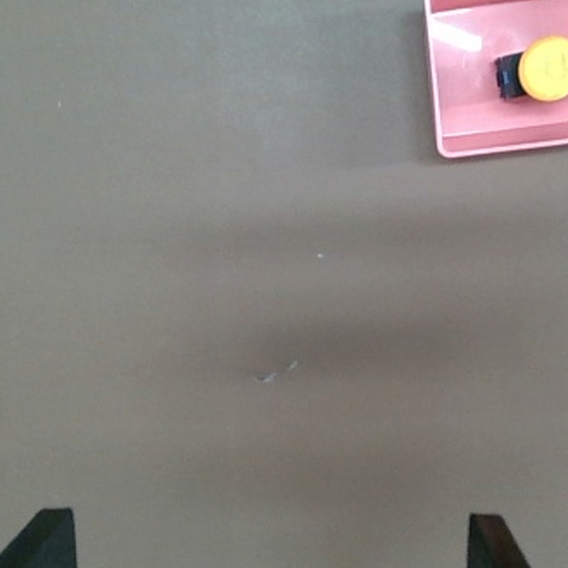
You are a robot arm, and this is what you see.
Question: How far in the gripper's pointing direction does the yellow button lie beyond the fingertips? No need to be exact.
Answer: Roughly 0.27m ahead of the tips.

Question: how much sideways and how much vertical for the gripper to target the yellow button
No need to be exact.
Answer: That's 0.16m to the right and 0.17m up.

